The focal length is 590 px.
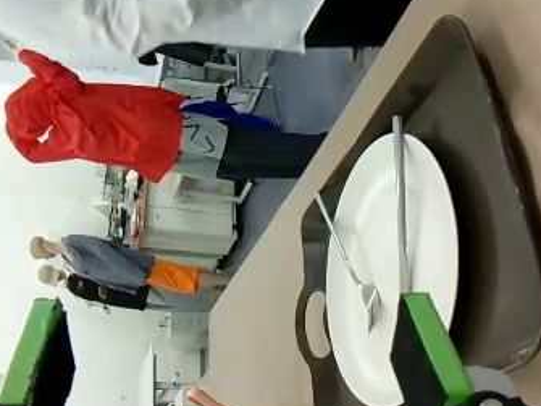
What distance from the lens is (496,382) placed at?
0.107m

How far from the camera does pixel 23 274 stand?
5117 mm

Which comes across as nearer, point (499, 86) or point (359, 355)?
point (499, 86)

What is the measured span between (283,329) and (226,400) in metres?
0.374

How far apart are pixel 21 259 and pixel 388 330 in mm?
5264

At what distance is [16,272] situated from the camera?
5.090 metres

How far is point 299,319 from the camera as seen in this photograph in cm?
79.4

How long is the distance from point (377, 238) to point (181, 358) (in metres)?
5.036

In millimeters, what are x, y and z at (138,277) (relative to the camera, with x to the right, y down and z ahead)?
(-995, 571, 4324)

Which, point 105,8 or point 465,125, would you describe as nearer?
point 465,125

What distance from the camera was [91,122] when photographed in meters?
2.202

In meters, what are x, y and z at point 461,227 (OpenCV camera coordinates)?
(0.154, 0.021, 0.456)

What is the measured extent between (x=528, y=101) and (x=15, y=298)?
5.316m

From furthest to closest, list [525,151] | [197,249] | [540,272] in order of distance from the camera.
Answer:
[197,249]
[525,151]
[540,272]

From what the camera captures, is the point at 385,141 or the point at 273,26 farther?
the point at 273,26

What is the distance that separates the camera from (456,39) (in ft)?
1.503

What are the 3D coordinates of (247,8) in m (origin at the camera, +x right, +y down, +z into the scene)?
(-0.035, -0.307, 0.891)

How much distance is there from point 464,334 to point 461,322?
1.0 cm

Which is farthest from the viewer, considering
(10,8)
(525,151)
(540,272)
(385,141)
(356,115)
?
(10,8)

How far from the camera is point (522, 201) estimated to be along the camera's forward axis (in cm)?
36.4

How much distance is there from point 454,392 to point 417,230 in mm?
412

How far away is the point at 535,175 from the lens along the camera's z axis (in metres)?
0.382

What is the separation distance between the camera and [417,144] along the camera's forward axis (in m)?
0.502
